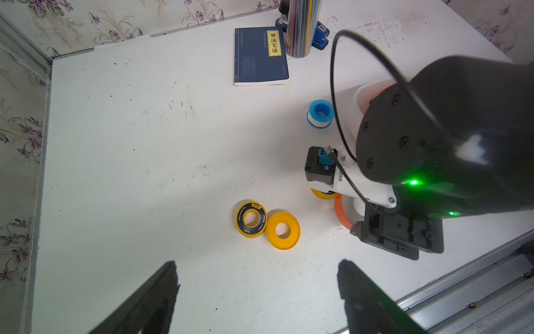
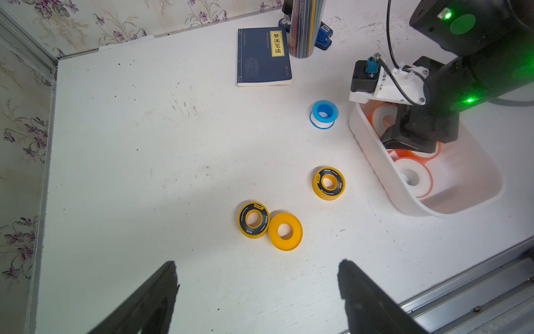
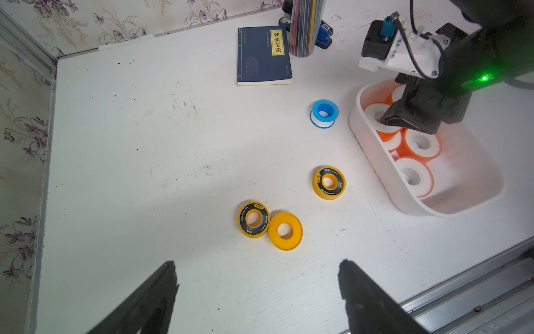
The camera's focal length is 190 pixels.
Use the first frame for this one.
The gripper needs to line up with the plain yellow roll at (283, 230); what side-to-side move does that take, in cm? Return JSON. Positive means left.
{"left_cm": -3.2}
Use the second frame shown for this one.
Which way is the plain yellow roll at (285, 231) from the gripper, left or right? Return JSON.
{"value": "right"}
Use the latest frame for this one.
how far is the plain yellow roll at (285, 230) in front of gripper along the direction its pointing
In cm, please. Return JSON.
{"value_cm": 17.6}
